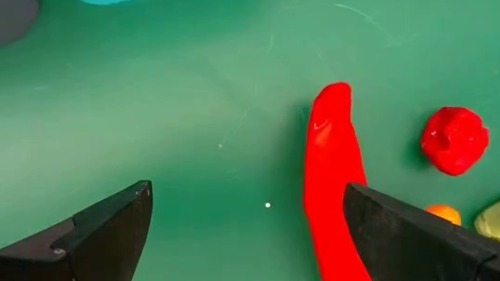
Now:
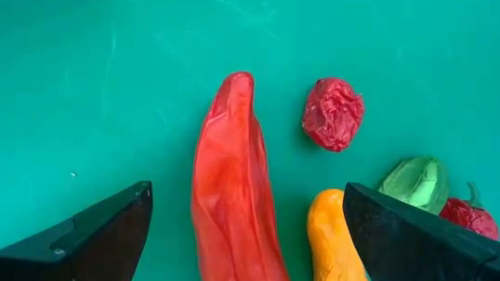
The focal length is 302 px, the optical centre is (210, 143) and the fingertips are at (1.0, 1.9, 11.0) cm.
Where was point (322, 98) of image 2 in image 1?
[446, 125]
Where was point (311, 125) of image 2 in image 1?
[430, 147]
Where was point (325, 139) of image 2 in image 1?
[444, 162]
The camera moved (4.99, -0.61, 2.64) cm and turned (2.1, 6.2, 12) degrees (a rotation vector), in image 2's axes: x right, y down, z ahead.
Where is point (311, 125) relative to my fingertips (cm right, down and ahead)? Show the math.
Same point in image 1: (430, 147)
Lens distortion: small
Corrected for the turn = (430, 147) rotated by (-2.1, -6.2, -12) degrees = (381, 118)
Disparity in x = 381 - 311 = 70 px
Pixels from centre = 381 - 210 = 171 px
Depth = (focal length * move right - pixels from centre * move ahead) / disparity = (302 * 4.99 - 171 * 2.64) / 70 = (1506.98 - 451.44) / 70 = 1055.54 / 70 = 15.1 cm
Right of the camera = (x - centre x) * depth / focal length = (311 - 210) * 15.1 / 302 = 5.0 cm
Down from the camera = (y - centre y) * depth / focal length = (125 - 143) * 15.1 / 302 = -0.9 cm
Offset = (right, down, depth) - fingertips = (5.0, -0.9, 15.1) - (1.0, 1.9, 11.0) = (4.0, -2.8, 4.1) cm
Between the fingers? no
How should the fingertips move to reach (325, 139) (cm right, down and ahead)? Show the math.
Same point in image 1: (444, 162)
Lens distortion: small
Corrected for the turn = (444, 162) rotated by (-2.1, -6.2, -12) degrees = (396, 129)
Disparity in x = 396 - 325 = 71 px
Pixels from centre = 396 - 210 = 186 px
Depth = (focal length * move right - pixels from centre * move ahead) / disparity = (302 * 4.99 - 186 * 2.64) / 71 = (1506.98 - 491.04) / 71 = 1015.94 / 71 = 14.3 cm
Right of the camera = (x - centre x) * depth / focal length = (325 - 210) * 14.3 / 302 = 5.4 cm
Down from the camera = (y - centre y) * depth / focal length = (139 - 143) * 14.3 / 302 = -0.2 cm
Offset = (right, down, depth) - fingertips = (5.4, -0.2, 14.3) - (1.0, 1.9, 11.0) = (4.4, -2.1, 3.3) cm
Between the fingers? no
